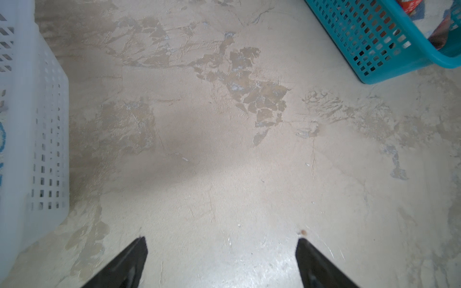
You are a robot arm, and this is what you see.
In the camera view, which way is the teal basket at <385, 48> from the white basket at <34, 82>: left or right? Right
Does the teal basket at <385, 48> lie farther from the camera than the white basket at <34, 82>, or closer to it? Farther
